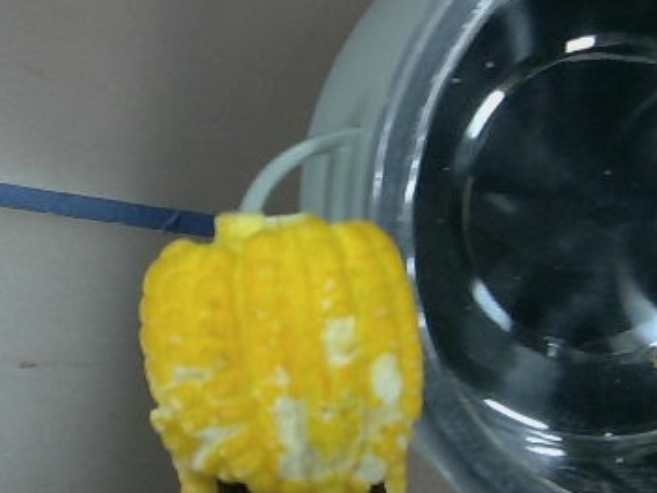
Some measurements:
Question: For this image, determine the depth of the point at (426, 365). In mm, please. Roughly is fine. Number only.
Answer: 266

Question: Kindly provide the distance between the point at (448, 380) and the point at (55, 441). In mm, please. Roughly is fine. Number only.
Answer: 197

Question: Report the depth value at the point at (628, 473). In mm, please. Roughly is fine. Number only.
Answer: 340

Question: the depth at the point at (94, 86), in mm? Roughly is fine. Number only.
Answer: 367

Question: Quick one: the point at (611, 75) nearer the lens than the point at (448, 380)? (Y/N)
Answer: N

Question: The point at (68, 262) is how far from the camera, in mm? Roughly is fine. Number only.
Answer: 374

Question: What is the direct line distance between the point at (426, 365) and the point at (628, 473), in mm? Roughly is fine. Number only.
Answer: 121

